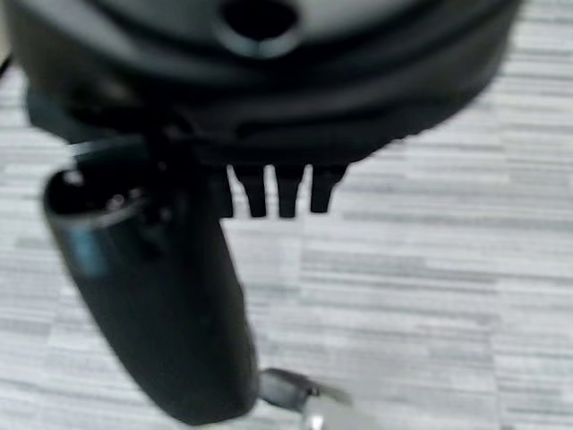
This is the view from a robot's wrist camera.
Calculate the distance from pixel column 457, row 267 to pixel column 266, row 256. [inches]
~16.6 inches
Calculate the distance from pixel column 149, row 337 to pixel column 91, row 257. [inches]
~1.1 inches
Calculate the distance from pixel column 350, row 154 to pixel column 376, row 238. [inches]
~22.8 inches
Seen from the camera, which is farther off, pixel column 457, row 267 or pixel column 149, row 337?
Pixel column 457, row 267 is further.
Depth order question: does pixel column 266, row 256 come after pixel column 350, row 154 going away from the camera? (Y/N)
Y
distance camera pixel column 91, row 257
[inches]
It's roughly 2.6 inches from the lens.
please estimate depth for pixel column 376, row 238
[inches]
Depth: 24.3 inches.
